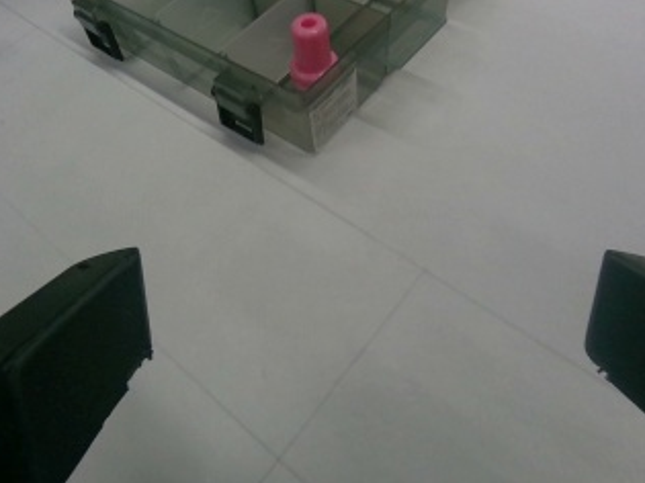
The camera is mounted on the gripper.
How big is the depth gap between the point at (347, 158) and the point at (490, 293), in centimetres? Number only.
4.0
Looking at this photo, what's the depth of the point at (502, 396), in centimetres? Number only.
16.1
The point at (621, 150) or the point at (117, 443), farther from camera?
point at (621, 150)
